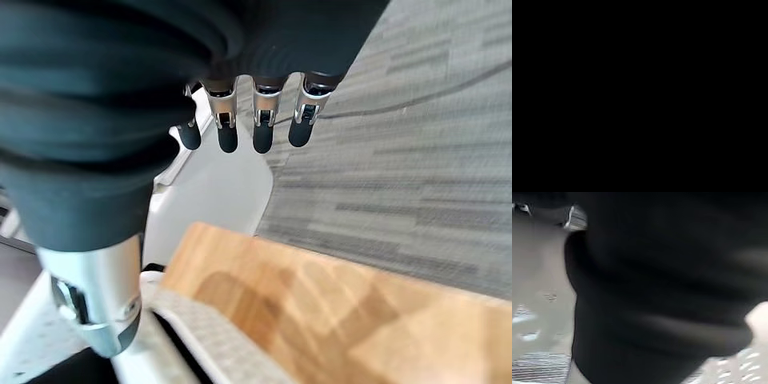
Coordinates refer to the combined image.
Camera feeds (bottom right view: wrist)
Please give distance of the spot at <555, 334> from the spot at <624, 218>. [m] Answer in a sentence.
The spot at <624, 218> lies at a distance from the spot at <555, 334> of about 0.05 m.
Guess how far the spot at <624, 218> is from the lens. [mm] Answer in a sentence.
The depth of the spot at <624, 218> is 51 mm.
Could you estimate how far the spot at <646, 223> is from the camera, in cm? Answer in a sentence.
The depth of the spot at <646, 223> is 5 cm.
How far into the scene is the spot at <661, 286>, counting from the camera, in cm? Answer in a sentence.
The distance between the lens and the spot at <661, 286> is 6 cm.
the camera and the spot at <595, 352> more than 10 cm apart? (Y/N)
N.
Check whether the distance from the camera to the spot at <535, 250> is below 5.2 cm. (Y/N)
N.
